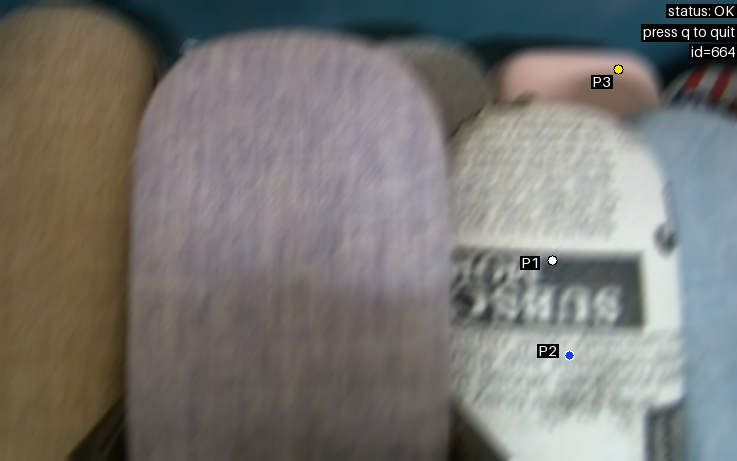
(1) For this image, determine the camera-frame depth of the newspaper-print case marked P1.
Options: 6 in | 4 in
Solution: 4 in
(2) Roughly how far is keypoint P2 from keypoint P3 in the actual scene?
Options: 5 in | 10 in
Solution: 5 in
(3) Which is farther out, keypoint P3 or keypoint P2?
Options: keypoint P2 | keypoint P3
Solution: keypoint P3
